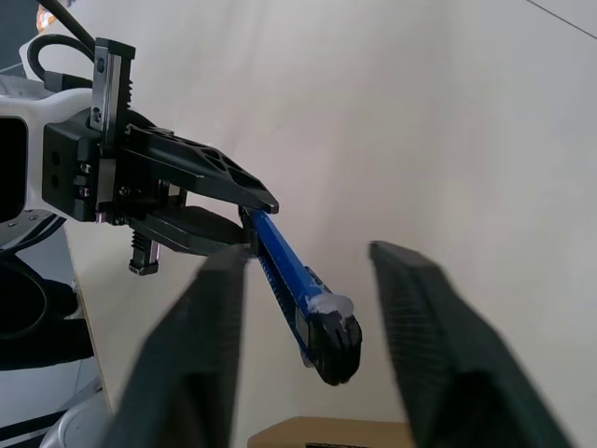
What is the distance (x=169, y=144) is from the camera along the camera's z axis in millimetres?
144

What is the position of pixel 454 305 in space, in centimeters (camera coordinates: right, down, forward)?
(3.0, 1.6, 6.8)

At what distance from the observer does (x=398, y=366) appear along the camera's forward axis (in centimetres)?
7.8

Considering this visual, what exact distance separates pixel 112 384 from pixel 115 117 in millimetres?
203

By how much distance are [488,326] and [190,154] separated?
0.113 metres

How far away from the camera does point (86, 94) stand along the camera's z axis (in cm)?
16.4

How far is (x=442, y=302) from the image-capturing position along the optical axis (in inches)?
2.69

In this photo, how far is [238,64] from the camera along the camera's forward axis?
0.318 m

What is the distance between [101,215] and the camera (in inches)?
6.05

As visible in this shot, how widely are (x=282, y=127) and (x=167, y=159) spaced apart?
0.148m

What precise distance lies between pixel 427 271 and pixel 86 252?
1.015 feet

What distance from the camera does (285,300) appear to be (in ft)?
0.374

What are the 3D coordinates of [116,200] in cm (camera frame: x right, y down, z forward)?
(-7.5, -1.0, 15.5)

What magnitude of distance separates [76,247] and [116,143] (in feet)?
0.687

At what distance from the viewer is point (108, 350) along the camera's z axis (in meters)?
0.268

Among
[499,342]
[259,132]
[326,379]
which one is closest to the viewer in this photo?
[499,342]

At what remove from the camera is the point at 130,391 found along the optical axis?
6.2cm

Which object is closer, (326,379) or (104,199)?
(326,379)

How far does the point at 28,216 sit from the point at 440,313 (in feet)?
0.609

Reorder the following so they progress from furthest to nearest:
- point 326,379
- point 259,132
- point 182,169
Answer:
point 259,132 → point 182,169 → point 326,379

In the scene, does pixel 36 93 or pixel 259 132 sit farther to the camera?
pixel 259 132

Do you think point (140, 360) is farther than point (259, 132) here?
No

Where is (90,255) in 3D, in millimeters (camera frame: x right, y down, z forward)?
(-170, 28, 307)
